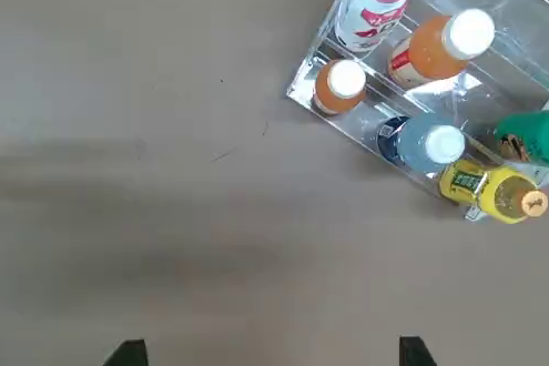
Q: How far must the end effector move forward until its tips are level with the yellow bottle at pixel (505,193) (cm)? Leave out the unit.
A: 33.9
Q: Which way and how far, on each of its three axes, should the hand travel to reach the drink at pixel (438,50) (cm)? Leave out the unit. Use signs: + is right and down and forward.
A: [+13.3, -15.4, +25.4]
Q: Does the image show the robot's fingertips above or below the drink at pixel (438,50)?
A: below
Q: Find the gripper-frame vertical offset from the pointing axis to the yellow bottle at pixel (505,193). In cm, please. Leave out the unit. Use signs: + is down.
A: -1.2
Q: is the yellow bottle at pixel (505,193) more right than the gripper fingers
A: yes
